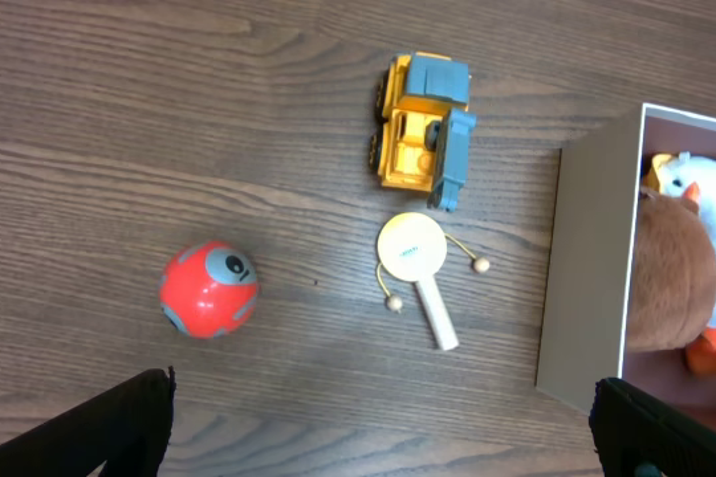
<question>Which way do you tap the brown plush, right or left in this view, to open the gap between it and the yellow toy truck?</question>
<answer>right</answer>
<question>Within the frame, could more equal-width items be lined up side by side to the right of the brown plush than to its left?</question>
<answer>no</answer>
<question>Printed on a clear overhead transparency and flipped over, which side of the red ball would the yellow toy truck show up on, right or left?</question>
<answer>left</answer>
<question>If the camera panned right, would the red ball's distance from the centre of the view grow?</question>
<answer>yes</answer>
